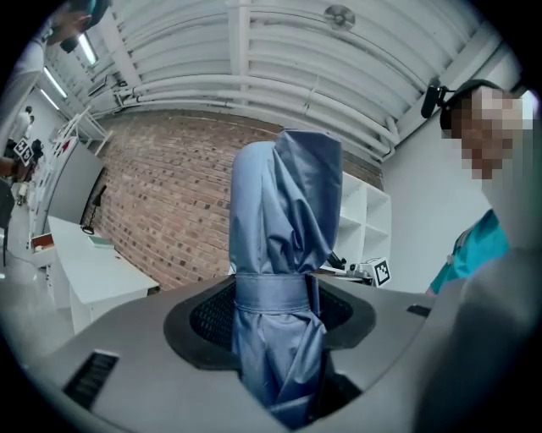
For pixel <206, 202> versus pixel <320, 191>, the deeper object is pixel <206, 202>.
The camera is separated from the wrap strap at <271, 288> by 90 mm.
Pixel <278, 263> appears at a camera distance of 95 mm.
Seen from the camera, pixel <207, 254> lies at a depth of 849 mm.
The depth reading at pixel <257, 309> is 86 mm.
